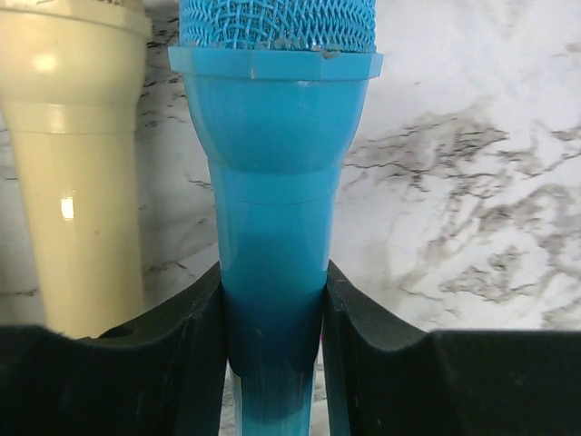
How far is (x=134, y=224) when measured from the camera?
0.413 ft

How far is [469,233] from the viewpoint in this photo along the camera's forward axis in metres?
0.22

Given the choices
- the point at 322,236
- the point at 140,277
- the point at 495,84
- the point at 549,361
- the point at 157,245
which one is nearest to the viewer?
the point at 549,361

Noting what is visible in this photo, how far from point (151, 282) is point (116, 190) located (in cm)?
6.0

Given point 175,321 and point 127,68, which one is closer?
point 175,321

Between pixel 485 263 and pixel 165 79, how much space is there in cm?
22.0

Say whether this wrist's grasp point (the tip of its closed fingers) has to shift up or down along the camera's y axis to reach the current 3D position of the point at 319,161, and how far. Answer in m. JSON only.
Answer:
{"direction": "up", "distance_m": 0.034}

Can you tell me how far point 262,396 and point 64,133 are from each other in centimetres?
10.6

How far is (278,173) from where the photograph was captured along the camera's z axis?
8.6 cm

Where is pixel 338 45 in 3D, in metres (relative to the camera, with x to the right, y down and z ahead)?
(0.010, -0.037, 0.075)

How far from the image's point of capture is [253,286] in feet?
0.34

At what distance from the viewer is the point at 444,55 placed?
18.1 centimetres

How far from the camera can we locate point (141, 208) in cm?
15.0

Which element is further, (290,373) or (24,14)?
(290,373)

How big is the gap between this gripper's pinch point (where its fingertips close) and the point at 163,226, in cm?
5.3

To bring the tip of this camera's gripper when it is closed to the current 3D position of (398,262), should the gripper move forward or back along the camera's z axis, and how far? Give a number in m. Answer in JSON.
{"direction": "forward", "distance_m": 0.060}

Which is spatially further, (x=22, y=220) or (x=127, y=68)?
(x=22, y=220)

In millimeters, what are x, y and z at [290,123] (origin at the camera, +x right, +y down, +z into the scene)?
(0, -21, 77)

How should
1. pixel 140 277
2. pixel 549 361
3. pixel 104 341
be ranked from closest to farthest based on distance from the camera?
pixel 549 361, pixel 104 341, pixel 140 277

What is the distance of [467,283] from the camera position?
0.23m

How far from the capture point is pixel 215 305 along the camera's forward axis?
106mm

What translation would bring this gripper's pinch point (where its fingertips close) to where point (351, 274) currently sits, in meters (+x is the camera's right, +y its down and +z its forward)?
(0.039, 0.011, 0.050)

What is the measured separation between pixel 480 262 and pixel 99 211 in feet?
0.74

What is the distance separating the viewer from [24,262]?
0.14m

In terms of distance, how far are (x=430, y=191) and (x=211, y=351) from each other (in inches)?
6.05

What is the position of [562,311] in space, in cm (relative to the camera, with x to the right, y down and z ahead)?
(21.8, 7.2, 28.4)
